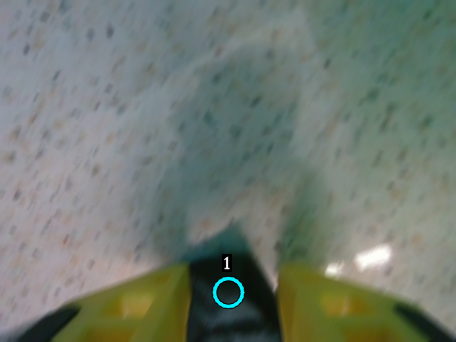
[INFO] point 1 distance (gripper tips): 0.6 cm
